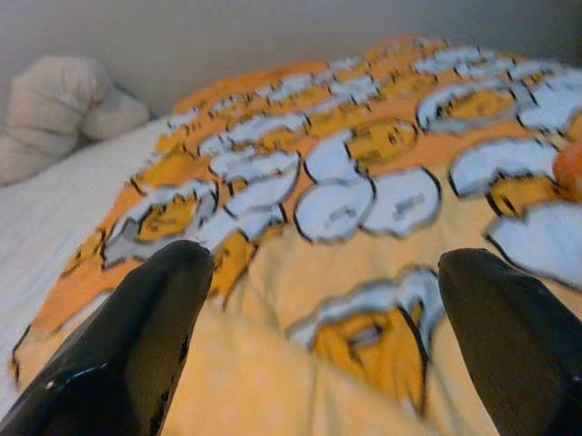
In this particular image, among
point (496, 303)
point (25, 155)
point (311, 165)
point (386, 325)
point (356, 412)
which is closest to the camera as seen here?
point (496, 303)

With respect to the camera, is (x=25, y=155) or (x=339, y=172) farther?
(x=25, y=155)

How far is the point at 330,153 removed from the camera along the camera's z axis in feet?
1.748

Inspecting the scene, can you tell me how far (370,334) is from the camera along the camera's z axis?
260 millimetres

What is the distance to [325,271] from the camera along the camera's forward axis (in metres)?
0.334

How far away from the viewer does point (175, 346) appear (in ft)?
0.263

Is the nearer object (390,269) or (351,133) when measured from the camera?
(390,269)

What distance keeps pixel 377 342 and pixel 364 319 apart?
2.3cm

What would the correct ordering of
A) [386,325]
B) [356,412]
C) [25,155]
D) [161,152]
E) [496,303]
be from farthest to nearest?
[25,155] > [161,152] > [386,325] > [356,412] > [496,303]

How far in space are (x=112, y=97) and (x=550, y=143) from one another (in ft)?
3.497

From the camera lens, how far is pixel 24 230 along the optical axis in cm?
70.5

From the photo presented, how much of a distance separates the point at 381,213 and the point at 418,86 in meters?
0.394

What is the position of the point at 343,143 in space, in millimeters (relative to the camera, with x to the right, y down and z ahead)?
(73, -113, 545)

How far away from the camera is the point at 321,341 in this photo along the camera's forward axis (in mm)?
267

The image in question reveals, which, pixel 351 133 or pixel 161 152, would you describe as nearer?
pixel 351 133

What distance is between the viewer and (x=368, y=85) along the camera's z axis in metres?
0.757

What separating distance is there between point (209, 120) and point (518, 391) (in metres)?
0.893

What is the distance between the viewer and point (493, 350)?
0.077 meters

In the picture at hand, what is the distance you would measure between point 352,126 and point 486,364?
21.37 inches

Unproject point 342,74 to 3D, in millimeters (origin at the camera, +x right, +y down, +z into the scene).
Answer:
(116, -348, 875)

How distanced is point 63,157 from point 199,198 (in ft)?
2.365

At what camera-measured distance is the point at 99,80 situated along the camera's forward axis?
99.9 cm

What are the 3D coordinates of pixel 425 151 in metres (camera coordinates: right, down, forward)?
(0.166, -0.087, 0.463)
